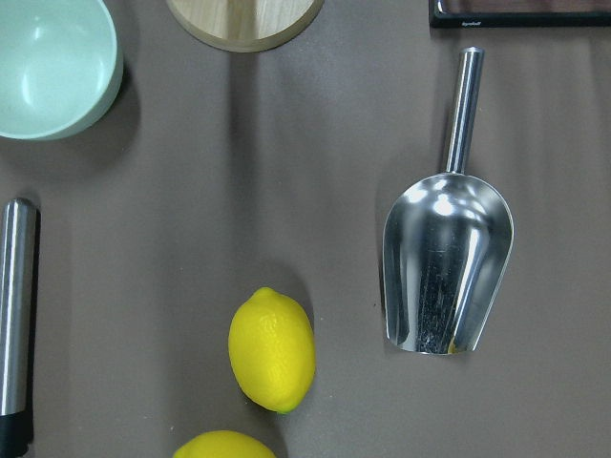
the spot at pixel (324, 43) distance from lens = 0.385 meters
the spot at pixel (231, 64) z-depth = 0.385 meters
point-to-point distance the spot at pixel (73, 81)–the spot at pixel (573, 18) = 0.430 meters
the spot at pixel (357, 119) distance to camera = 0.379 meters
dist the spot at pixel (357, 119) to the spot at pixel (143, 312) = 0.245 meters
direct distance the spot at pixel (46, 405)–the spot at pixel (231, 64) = 0.330 meters
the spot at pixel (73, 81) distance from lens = 0.381 meters
